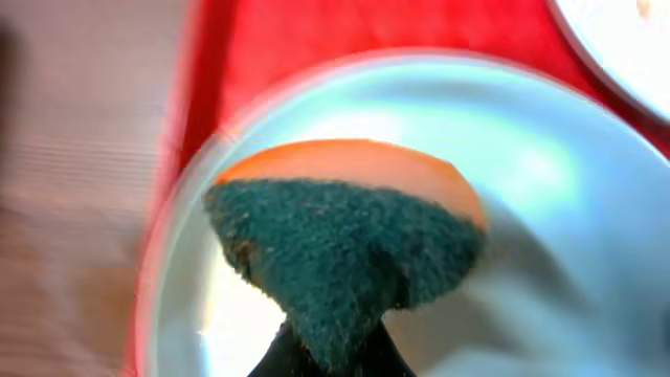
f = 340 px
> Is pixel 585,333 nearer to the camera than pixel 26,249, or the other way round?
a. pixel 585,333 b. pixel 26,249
a. pixel 585,333
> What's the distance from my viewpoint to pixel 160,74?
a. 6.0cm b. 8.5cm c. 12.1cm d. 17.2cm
d. 17.2cm
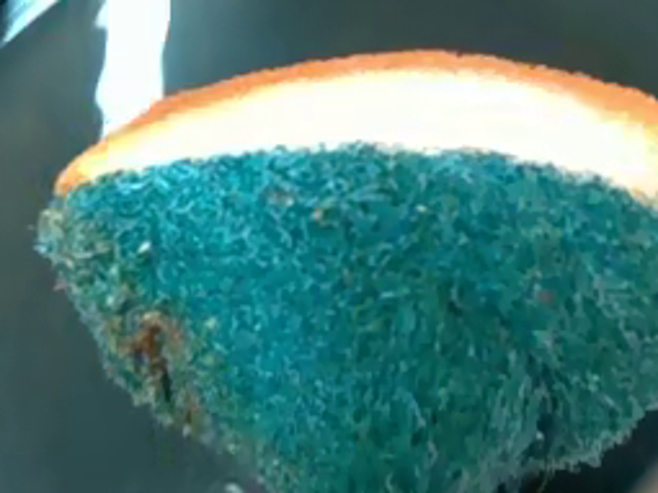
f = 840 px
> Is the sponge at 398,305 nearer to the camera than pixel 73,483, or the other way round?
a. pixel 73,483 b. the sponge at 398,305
b. the sponge at 398,305
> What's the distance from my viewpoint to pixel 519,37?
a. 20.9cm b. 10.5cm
a. 20.9cm
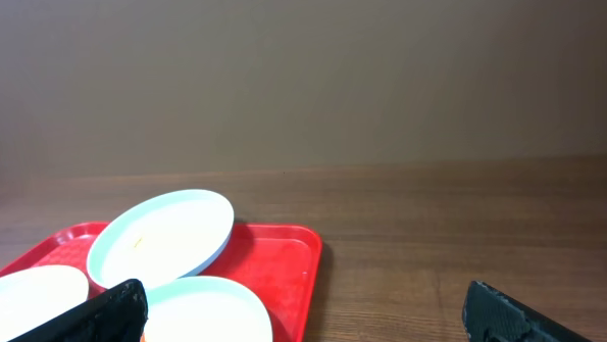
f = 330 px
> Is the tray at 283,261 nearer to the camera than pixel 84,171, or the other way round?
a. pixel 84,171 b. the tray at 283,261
b. the tray at 283,261
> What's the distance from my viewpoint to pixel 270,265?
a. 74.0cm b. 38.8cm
b. 38.8cm
